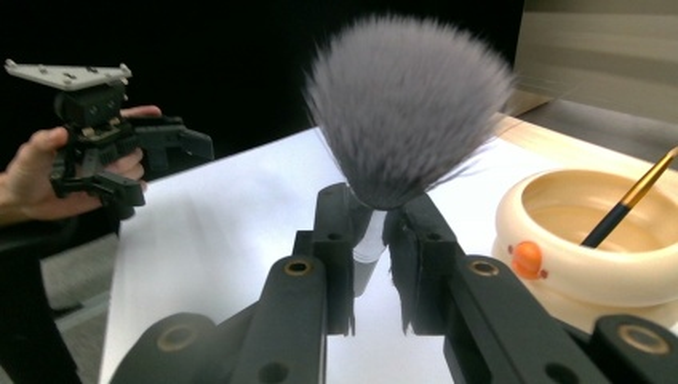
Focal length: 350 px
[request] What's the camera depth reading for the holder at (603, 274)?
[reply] 17.0 cm
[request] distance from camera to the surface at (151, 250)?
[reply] 39.8 cm
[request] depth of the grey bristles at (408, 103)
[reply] 7.0 cm
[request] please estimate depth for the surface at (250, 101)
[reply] 86.9 cm
